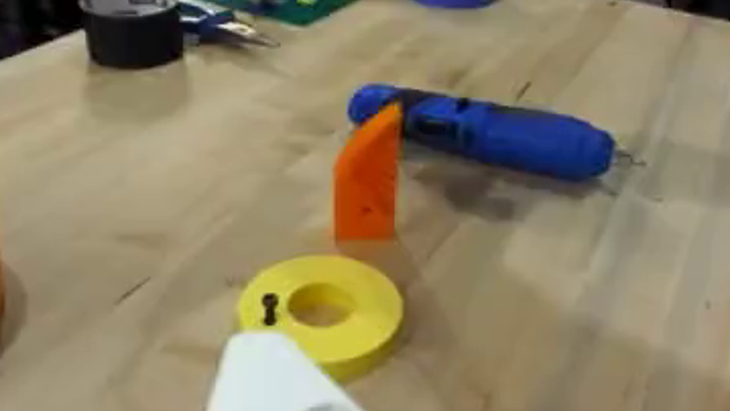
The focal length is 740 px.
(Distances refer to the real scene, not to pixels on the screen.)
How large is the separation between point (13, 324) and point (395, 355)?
0.207 metres

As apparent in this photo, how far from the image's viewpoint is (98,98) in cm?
64.3

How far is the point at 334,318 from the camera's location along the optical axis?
417mm

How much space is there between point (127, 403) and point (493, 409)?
0.180 meters

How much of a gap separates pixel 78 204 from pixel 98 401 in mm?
183

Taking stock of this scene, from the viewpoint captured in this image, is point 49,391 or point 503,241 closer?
point 49,391

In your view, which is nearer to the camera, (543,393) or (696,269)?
(543,393)

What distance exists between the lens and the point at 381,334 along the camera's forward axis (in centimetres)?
38.9

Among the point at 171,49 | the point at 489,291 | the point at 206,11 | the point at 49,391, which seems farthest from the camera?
the point at 206,11

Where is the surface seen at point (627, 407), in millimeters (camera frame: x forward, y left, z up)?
(367, -135, -104)

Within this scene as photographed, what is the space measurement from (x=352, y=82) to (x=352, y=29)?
0.137m

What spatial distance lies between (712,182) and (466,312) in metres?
0.264

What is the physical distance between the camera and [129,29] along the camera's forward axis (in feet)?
2.228

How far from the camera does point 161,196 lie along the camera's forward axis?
0.523 meters

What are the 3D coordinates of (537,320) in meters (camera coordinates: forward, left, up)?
(0.423, -0.101, -0.067)

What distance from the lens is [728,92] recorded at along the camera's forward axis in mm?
704

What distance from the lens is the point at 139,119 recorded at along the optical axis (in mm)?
617

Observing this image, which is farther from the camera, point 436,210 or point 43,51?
point 43,51

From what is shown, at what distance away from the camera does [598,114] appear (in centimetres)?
65.1

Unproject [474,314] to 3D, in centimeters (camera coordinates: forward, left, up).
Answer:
(42.5, -6.4, -6.3)

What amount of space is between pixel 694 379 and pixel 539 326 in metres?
0.088

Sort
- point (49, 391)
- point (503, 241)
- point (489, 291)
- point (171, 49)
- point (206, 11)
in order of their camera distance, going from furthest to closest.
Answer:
point (206, 11) → point (171, 49) → point (503, 241) → point (489, 291) → point (49, 391)

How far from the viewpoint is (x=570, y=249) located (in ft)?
1.581
